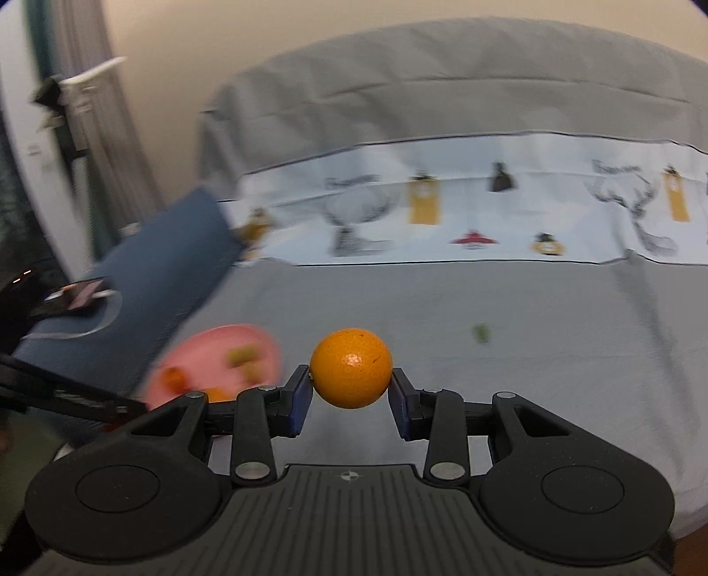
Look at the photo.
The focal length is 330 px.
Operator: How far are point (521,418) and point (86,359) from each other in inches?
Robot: 18 inches
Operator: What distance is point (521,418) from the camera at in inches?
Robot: 3 inches
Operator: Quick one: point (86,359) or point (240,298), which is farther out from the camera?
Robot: Point (240,298)
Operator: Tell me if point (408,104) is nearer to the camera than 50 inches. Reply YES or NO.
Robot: YES
